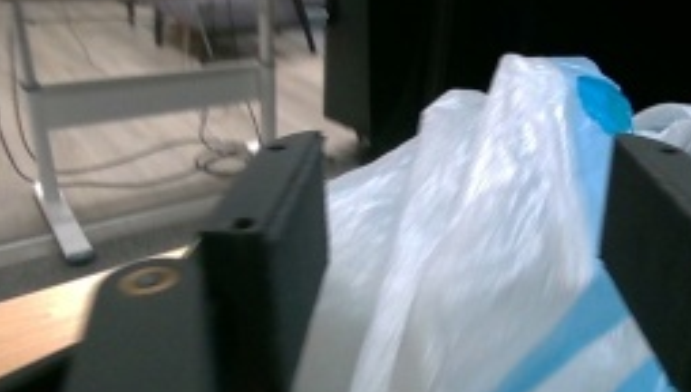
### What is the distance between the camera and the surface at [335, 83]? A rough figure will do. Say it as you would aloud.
Two hundred twenty-nine centimetres.

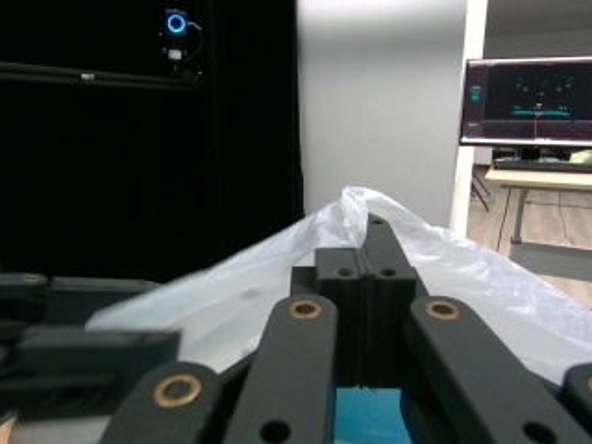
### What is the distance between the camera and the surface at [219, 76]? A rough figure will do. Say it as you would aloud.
One hundred forty-eight centimetres.

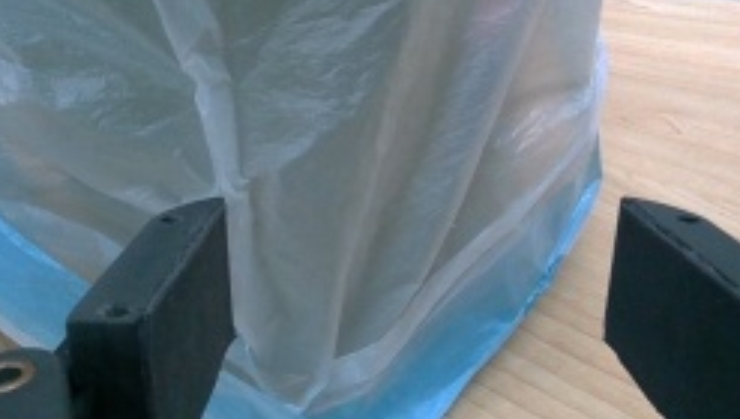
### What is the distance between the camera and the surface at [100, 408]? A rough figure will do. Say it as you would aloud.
Seven centimetres.

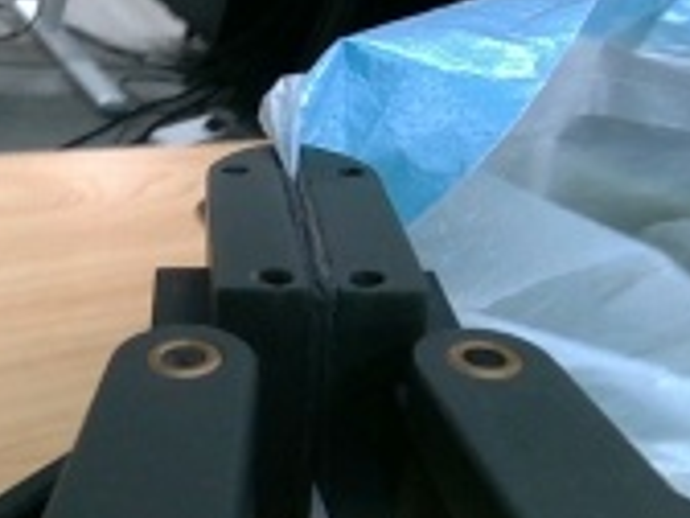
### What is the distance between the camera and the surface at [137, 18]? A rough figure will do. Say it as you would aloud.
Two hundred forty-two centimetres.

